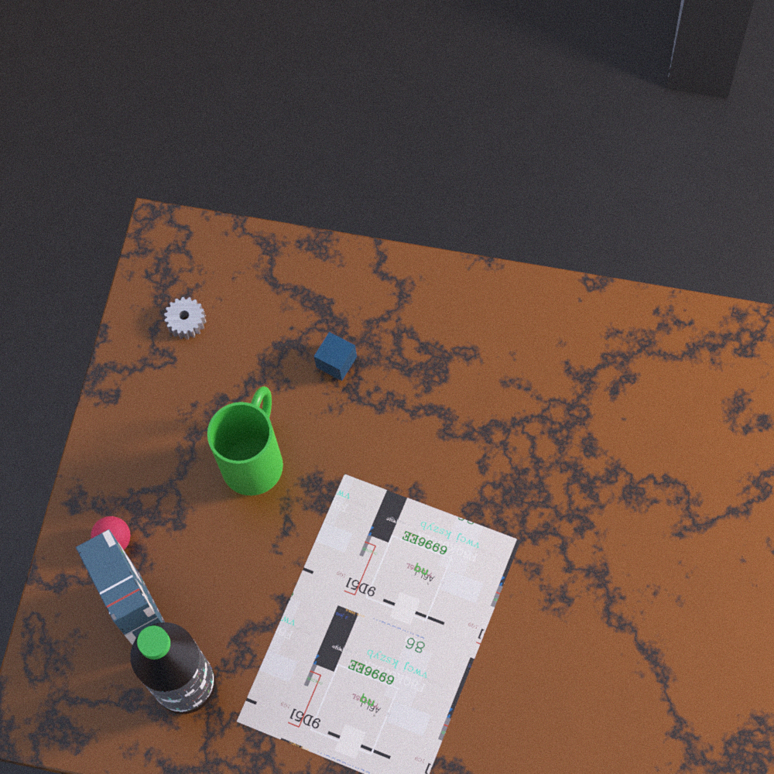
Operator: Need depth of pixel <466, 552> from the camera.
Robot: 189 centimeters
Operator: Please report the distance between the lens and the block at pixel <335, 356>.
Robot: 194 centimeters
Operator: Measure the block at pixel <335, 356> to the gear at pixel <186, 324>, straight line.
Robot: 18 centimeters
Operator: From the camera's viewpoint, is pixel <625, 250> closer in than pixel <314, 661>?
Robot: nope
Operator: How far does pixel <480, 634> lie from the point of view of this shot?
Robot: 185 centimeters
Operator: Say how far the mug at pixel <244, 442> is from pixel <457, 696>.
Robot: 37 centimeters
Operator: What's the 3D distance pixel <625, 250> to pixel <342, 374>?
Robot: 115 centimeters
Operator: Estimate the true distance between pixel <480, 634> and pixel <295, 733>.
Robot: 22 centimeters
